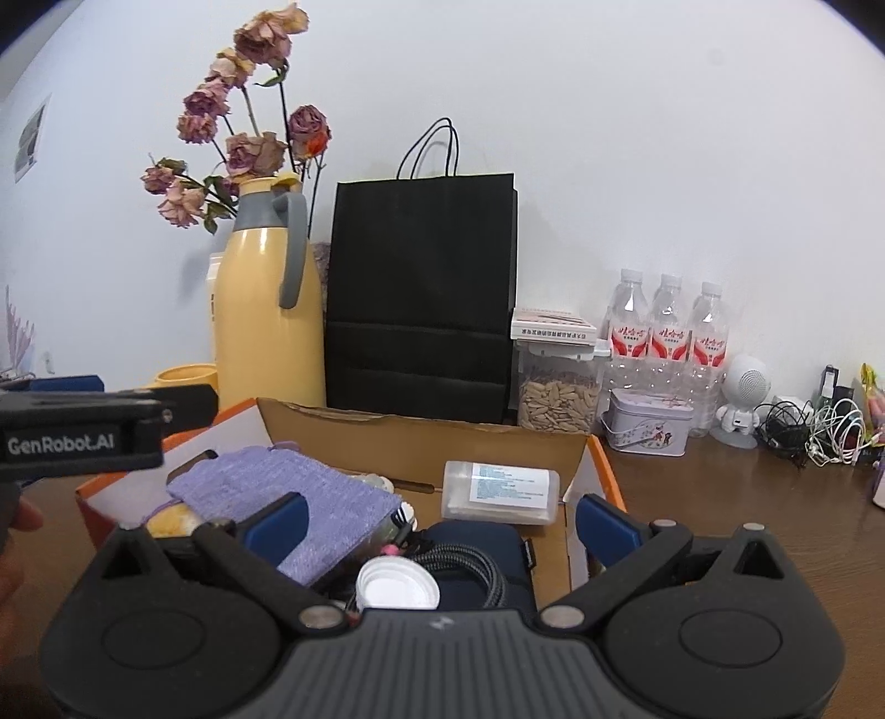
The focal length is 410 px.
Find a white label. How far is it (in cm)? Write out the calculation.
Pixel: (493, 483)
Endpoints: (471, 482), (548, 489)
Apparent size = √((548 − 471)² + (489 − 482)²) = 77 px
True size ≈ 5.6 cm
Depth = focal length × true size ÷ apparent size = 410 × 5.6 ÷ 77 = 29.8 cm
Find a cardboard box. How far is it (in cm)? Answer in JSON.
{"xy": [407, 450], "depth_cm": 37.1}
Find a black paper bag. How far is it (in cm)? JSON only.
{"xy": [422, 263], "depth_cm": 50.7}
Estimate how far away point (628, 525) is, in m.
0.096
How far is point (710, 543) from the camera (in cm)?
7.8
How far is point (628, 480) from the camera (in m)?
0.405
